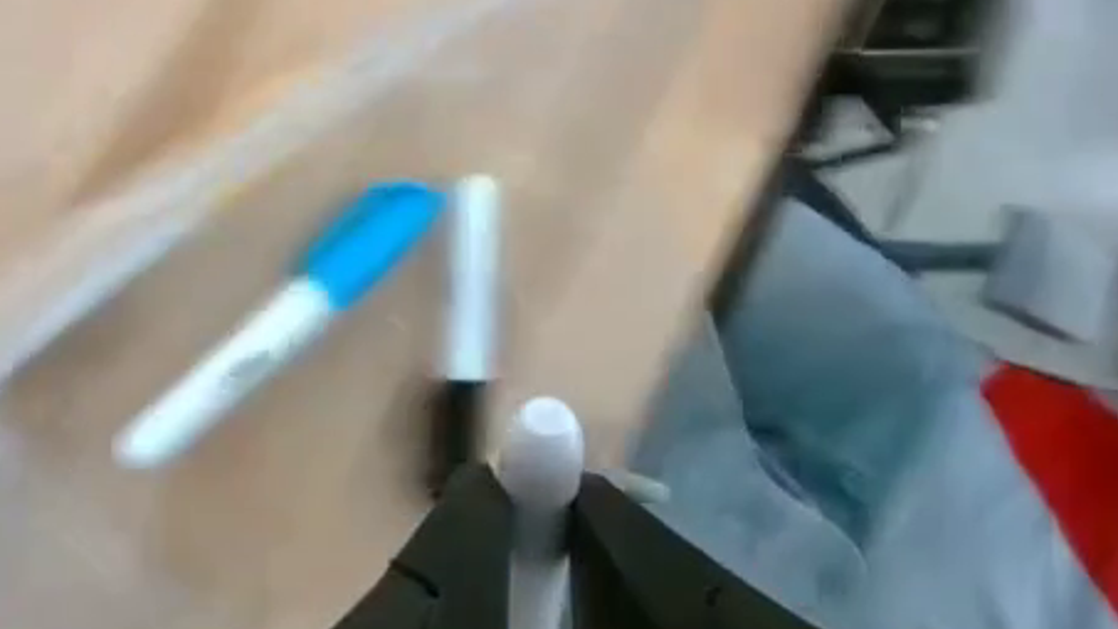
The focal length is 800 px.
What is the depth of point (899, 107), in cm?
28.4
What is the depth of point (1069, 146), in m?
2.815
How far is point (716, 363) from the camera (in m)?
0.297
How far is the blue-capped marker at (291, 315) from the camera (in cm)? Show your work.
Real size: about 8.5 cm
Opposite edges: (140, 467), (421, 186)
Size in the image = sqrt((421 - 140)^2 + (467 - 186)^2) = 397 px
Distance = focal length * real size / size in the image = 800 * 8.5 / 397 = 17.1 cm
